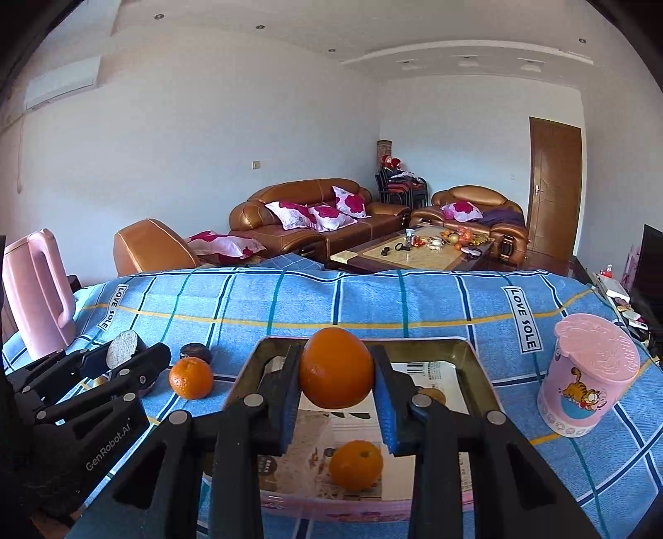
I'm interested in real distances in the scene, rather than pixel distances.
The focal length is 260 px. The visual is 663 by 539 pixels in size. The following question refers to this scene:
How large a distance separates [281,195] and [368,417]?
2.611 meters

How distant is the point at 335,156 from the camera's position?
10.750 feet

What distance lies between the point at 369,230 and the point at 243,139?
65.87 inches

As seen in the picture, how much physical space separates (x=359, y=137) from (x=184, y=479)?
4253 millimetres

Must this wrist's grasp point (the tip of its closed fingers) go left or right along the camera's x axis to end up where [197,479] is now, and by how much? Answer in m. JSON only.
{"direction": "left", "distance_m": 0.041}

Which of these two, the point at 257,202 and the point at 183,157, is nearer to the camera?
the point at 183,157

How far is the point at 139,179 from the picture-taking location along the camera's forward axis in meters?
1.580

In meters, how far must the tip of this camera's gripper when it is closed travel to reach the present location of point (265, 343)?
0.126

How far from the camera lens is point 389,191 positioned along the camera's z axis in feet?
11.848

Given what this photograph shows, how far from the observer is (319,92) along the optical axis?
107.83 inches

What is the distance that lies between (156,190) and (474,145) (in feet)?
13.652

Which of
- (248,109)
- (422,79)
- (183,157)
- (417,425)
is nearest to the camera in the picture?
(417,425)

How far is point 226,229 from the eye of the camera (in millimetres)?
2405

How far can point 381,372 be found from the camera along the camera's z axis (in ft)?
0.309

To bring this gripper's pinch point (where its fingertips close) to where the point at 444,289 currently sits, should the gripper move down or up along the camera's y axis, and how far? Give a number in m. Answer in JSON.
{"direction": "up", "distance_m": 0.032}

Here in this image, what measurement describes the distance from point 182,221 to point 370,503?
2.509 m

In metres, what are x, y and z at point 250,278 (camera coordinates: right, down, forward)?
(-0.113, -0.010, 0.334)

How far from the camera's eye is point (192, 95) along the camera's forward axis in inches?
64.77

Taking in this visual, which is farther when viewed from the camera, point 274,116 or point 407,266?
point 274,116

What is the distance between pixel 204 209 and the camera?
7.091ft

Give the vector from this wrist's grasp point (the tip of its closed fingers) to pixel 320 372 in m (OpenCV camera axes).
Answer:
(-0.007, -0.002, -0.032)

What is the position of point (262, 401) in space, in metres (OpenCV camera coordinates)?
(-0.024, 0.038, 0.075)

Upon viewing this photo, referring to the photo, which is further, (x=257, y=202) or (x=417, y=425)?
(x=257, y=202)

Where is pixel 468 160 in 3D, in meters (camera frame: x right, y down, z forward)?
(2.080, -1.936, 3.196)

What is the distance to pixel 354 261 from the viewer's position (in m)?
1.474

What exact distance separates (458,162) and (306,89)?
2489 millimetres

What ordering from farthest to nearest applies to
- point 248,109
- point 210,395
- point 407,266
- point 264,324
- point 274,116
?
point 274,116 → point 248,109 → point 407,266 → point 264,324 → point 210,395
